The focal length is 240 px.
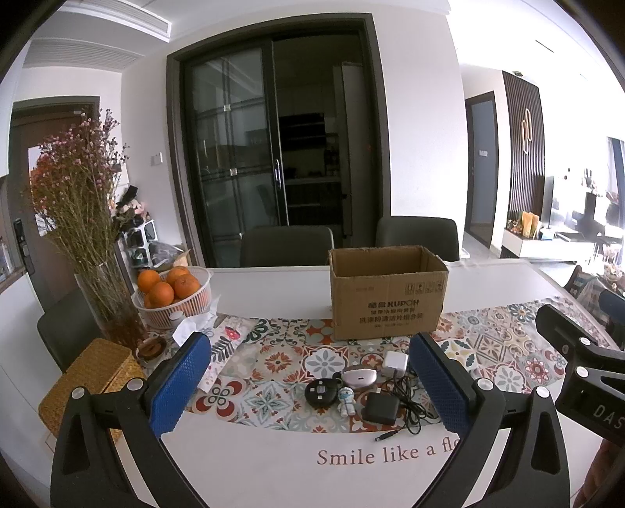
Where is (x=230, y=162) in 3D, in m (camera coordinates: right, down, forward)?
(-0.587, -0.767, 1.598)

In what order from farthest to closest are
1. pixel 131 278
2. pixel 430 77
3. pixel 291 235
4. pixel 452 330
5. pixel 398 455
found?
pixel 131 278 → pixel 430 77 → pixel 291 235 → pixel 452 330 → pixel 398 455

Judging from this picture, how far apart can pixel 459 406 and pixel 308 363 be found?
410 mm

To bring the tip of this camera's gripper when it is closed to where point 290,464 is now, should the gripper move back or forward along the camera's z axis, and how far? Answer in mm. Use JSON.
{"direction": "forward", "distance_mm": 124}

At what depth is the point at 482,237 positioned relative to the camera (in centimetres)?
289.1

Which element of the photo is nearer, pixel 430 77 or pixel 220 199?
pixel 430 77

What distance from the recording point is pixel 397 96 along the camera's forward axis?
1.185m

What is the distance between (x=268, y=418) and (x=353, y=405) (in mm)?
142

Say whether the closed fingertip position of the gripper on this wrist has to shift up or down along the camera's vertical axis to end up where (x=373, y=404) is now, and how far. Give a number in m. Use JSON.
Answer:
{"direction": "down", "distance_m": 0.177}

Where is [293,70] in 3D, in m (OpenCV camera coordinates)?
(-0.123, -1.479, 1.369)

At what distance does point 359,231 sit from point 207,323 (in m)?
1.558

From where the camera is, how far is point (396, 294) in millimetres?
428

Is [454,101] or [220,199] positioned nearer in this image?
[454,101]

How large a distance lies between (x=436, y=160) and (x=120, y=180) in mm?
2480

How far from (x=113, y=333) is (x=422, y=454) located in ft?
2.124

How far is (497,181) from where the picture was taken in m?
2.164

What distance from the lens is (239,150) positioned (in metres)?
1.554

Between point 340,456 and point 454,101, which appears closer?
point 340,456

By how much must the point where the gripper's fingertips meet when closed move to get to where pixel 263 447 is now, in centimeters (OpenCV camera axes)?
(-7.0, 23.8, 15.0)

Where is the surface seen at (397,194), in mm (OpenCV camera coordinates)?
(583, -471, 1471)

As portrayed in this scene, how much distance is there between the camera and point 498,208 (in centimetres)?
224.9

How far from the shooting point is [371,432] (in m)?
0.291

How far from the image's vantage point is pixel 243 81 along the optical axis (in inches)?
51.55

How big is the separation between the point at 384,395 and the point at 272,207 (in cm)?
158.2

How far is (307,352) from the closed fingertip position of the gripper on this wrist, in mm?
365

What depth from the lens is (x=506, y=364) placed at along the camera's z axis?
13.31 inches

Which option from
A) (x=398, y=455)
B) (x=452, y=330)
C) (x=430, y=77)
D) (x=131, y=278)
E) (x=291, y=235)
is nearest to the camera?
(x=398, y=455)
